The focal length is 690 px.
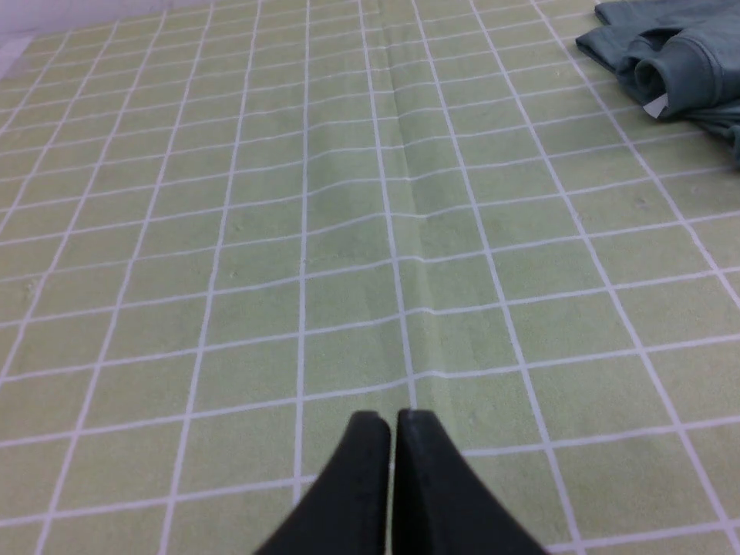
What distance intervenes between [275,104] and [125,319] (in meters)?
0.23

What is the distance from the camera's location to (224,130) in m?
0.49

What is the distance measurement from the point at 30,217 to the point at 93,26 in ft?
1.15

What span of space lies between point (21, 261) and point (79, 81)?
258mm

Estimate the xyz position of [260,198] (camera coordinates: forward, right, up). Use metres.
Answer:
(0.417, -0.066, 0.047)

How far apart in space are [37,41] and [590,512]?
695 mm

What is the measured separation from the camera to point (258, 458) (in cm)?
27.2

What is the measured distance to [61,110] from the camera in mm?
562

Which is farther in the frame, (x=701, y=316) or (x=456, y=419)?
(x=701, y=316)

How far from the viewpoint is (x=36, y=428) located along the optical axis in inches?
11.96

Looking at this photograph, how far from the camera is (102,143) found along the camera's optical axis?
50.5 centimetres

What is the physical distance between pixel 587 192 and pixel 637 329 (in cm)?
10.4

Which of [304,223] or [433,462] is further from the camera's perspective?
[304,223]

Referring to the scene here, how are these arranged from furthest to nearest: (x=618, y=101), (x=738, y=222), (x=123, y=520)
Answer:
(x=618, y=101) → (x=738, y=222) → (x=123, y=520)

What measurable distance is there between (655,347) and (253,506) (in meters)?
0.17

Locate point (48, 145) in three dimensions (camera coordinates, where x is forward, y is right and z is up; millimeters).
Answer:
(516, -235, 97)

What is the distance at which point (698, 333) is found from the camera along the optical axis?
11.26 inches

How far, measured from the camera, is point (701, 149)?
0.39m

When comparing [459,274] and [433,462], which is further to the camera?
[459,274]

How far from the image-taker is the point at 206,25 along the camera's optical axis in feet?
2.17

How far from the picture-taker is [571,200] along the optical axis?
36.9 cm

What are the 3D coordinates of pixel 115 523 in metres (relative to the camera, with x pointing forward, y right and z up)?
(0.261, -0.095, -0.092)

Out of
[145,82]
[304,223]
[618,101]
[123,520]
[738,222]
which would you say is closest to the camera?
[123,520]
